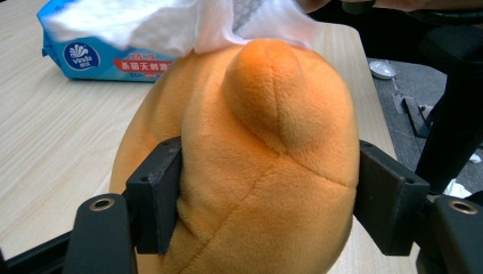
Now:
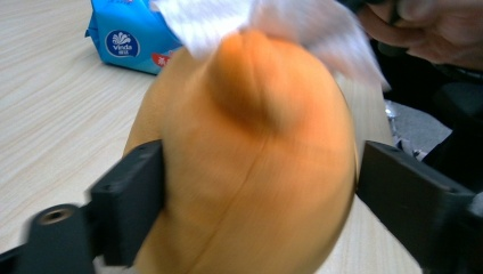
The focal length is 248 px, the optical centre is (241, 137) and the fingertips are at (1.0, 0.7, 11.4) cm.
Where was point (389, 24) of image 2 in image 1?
out of view
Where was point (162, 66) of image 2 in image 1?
[127, 71]
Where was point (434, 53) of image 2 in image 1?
[403, 1]
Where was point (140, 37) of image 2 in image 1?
[97, 45]
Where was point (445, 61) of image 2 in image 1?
[417, 6]
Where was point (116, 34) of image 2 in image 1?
[72, 47]
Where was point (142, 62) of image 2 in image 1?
[107, 70]
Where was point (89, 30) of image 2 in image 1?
[45, 48]
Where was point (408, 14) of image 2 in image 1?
out of view
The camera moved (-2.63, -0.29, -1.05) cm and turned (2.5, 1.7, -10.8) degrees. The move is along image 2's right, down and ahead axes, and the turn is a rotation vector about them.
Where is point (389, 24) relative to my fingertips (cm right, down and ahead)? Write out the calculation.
Match in image 1: out of view, so can't triangulate
Estimated depth: about 16.8 cm
Right of the camera = (x - centre x) * depth / focal length = (389 - 241) * 16.8 / 248 = 10.0 cm
Down from the camera = (y - centre y) * depth / focal length = (24 - 137) * 16.8 / 248 = -7.7 cm
Offset = (right, down, depth) - fingertips = (10.0, -7.7, 16.8) - (1.0, 0.7, 11.4) = (9.0, -8.4, 5.4) cm
Would the fingertips close on that exact spot? no
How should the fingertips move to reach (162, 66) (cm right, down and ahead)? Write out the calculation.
Match in image 1: (127, 71)
Lens distortion: small
Without the rotation = (127, 71) rotated by (-2.5, -1.7, 10.8) degrees = (133, 61)
Parallax in x = 133 - 162 = -29 px
Pixels from centre = 133 - 241 = -108 px
Depth = (focal length * move right - pixels from centre * move ahead) / parallax = (248 * (-2.63) - (-108) * (-1.05)) / (-29) = (-652.24 - 113.4) / (-29) = -765.64 / (-29) = 26.4 cm
Right of the camera = (x - centre x) * depth / focal length = (162 - 241) * 26.4 / 248 = -8.4 cm
Down from the camera = (y - centre y) * depth / focal length = (66 - 137) * 26.4 / 248 = -7.6 cm
Offset = (right, down, depth) - fingertips = (-8.4, -7.6, 26.4) - (1.0, 0.7, 11.4) = (-9.4, -8.3, 15.0) cm
Would the fingertips close on that exact spot? no
